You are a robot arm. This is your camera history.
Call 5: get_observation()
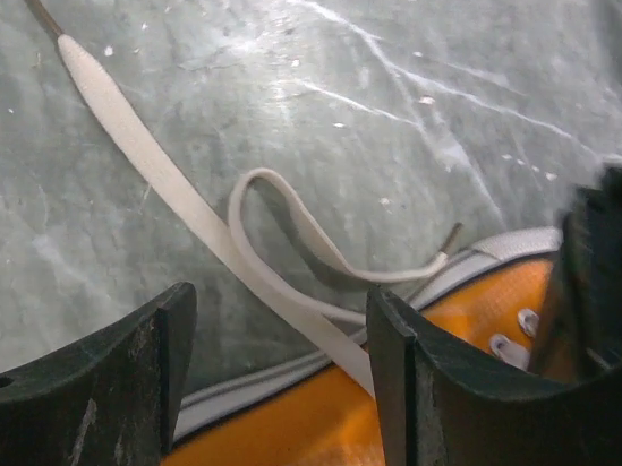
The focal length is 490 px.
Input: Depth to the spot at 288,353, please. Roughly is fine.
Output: Around 20 cm.
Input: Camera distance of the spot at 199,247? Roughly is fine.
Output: Around 18 cm.
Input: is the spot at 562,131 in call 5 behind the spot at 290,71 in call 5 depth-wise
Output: Yes.
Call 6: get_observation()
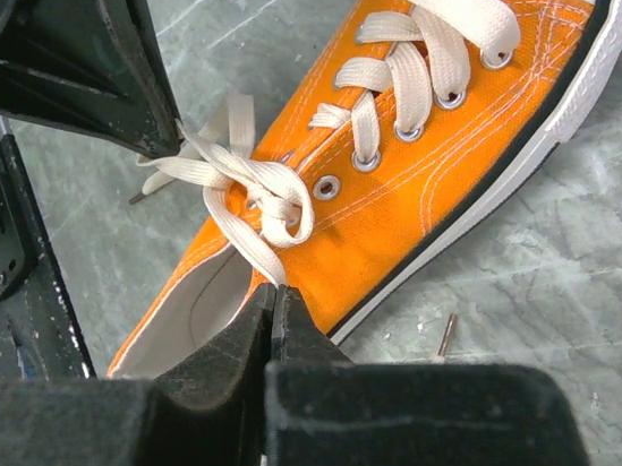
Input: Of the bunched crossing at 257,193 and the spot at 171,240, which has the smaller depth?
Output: The bunched crossing at 257,193.
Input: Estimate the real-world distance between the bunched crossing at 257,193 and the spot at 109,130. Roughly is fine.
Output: Around 8 cm.
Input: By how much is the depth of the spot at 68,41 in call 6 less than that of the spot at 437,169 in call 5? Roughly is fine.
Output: 6 cm.
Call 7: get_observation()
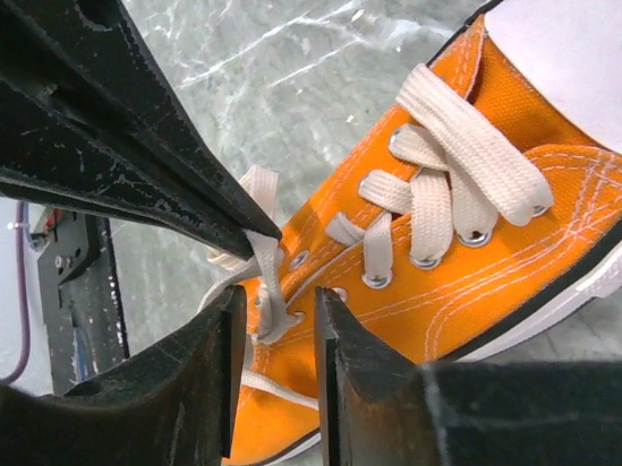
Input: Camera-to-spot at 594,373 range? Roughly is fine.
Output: Around 3 cm.
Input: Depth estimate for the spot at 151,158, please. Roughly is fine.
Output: Around 11 cm.
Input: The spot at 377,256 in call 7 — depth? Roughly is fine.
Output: Around 15 cm.
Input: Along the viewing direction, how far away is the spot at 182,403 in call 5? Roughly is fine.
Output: Around 18 cm.
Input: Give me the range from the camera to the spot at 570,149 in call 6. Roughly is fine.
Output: Around 17 cm.
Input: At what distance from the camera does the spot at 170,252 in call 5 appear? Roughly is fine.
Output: Around 18 cm.
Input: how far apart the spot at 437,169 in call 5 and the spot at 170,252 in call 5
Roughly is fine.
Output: Around 12 cm.
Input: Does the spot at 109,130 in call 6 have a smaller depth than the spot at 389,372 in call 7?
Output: No.
